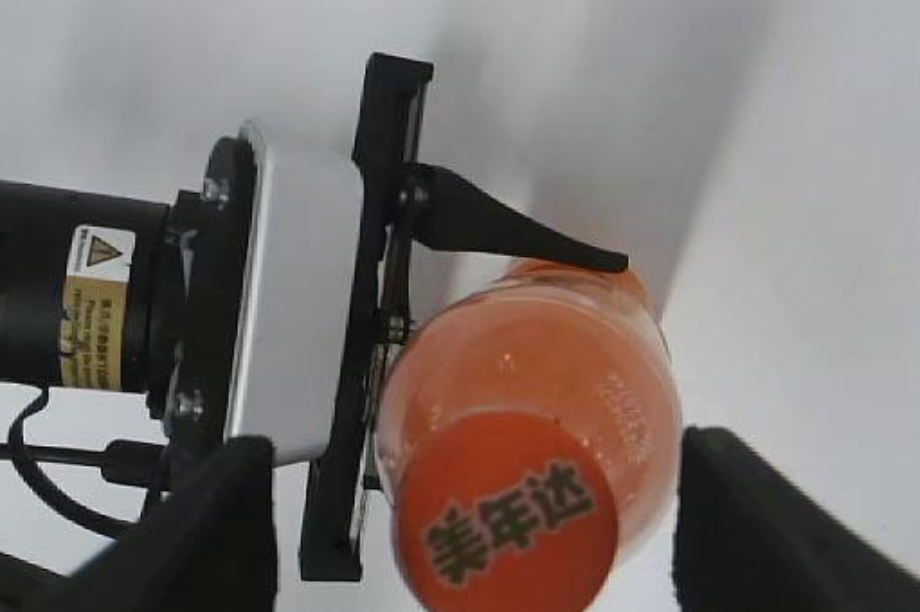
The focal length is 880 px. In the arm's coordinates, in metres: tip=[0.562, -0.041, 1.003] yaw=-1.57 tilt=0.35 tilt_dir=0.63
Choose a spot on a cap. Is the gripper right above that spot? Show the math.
Cap: pixel (506, 557)
Where the gripper would land: (478, 499)
Error right in the picture ≈ 0.005 m
Error up in the picture ≈ -0.004 m
Picture right, in the arm's axes = (cos(yaw), sin(yaw)) = (cos(-1.57), sin(-1.57)) = (0.001, -1.000)
Picture up, in the arm's axes = (-sin(yaw), cos(yaw)) = (1.000, 0.001)
Move = error right × picture right + error up × picture up = 0.005 × (0.001, -1.000) + (-0.004) × (1.000, 0.001) = (-0.004, -0.005) m
New position = tip + move = (0.562, -0.041) + (-0.004, -0.005) = (0.558, -0.046) m
Distance to move = √((-0.004)² + (-0.005)²) = 0.006 m
Lined up (within 0.02 m)? 0.006 < 0.02, so yes
